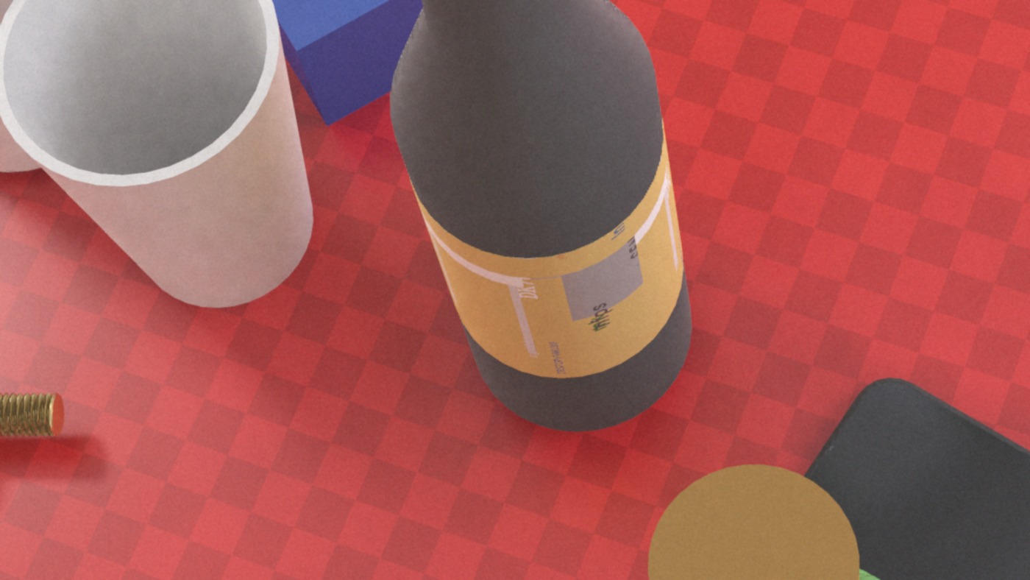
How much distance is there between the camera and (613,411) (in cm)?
70.3

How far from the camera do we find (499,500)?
70.8 cm

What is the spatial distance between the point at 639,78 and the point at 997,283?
0.556ft

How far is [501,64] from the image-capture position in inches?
21.75

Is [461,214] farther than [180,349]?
No

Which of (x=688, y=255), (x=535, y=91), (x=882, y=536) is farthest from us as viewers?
(x=688, y=255)

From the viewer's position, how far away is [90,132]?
0.71m

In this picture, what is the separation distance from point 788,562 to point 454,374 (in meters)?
0.35

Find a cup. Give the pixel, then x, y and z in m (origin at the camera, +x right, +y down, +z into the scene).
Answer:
(159,115), at (-0.098, -0.048, 0.735)

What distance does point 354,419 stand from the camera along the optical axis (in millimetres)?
722

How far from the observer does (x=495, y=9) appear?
53.4cm

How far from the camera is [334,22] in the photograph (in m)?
0.72

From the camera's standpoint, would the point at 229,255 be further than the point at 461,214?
Yes

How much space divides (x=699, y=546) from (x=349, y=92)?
0.38m

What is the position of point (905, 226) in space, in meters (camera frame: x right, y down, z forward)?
(0.106, -0.017, 0.725)

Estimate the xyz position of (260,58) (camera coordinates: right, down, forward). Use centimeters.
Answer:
(-6.6, -6.0, 69.7)

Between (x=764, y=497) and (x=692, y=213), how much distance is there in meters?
0.35

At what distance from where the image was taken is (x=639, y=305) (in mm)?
654
